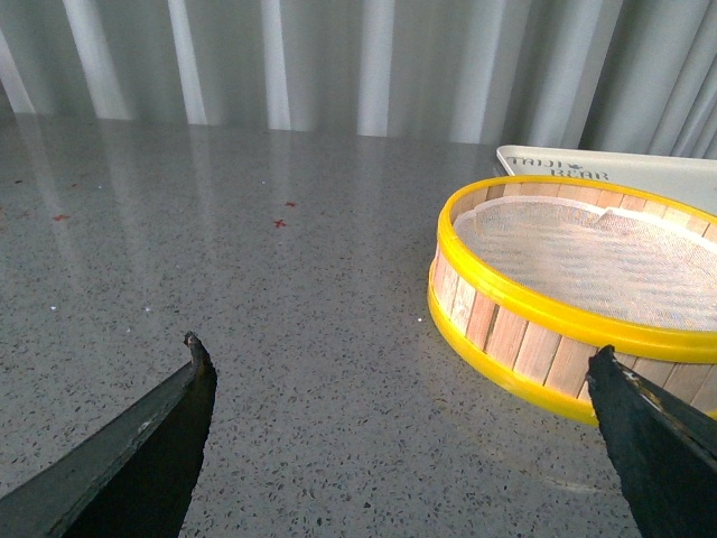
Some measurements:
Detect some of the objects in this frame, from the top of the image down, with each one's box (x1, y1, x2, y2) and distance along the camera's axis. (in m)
- white rectangular box: [496, 146, 717, 214], 0.633 m
- round yellow-rimmed wooden tray: [428, 176, 717, 425], 0.237 m

